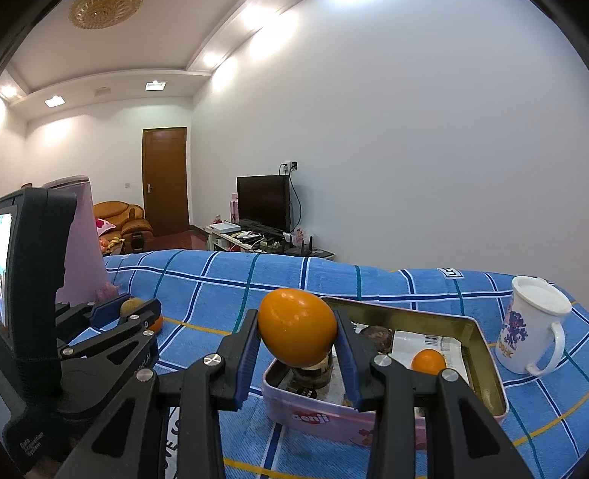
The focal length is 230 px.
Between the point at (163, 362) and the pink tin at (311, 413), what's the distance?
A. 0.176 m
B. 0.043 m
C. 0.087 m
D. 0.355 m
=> A
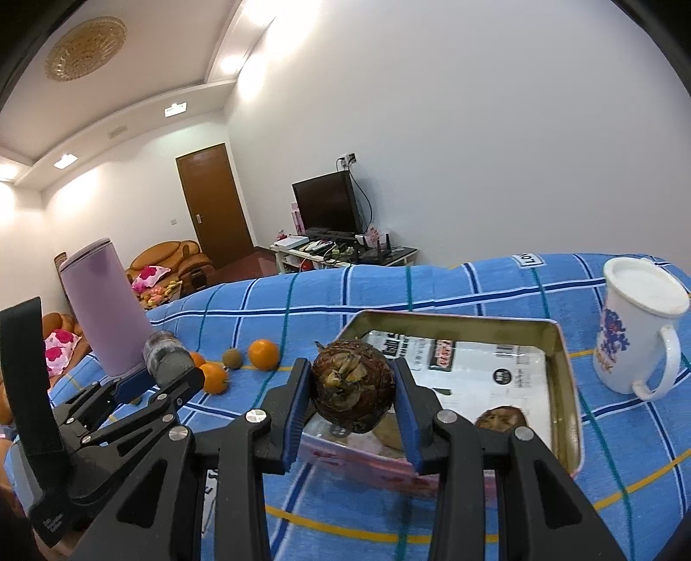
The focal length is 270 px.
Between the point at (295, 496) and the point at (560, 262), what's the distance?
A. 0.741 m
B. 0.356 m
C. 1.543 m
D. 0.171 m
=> B
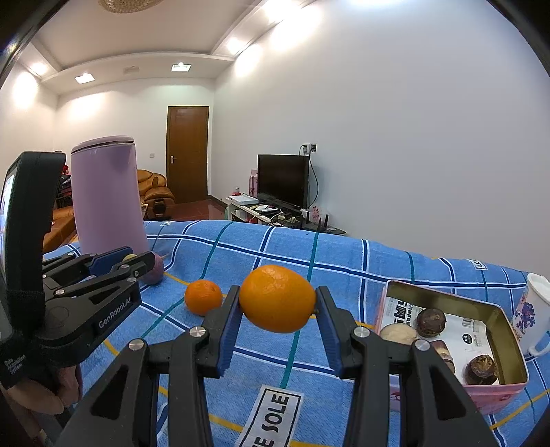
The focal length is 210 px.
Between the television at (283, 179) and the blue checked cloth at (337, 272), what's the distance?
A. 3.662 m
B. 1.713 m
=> B
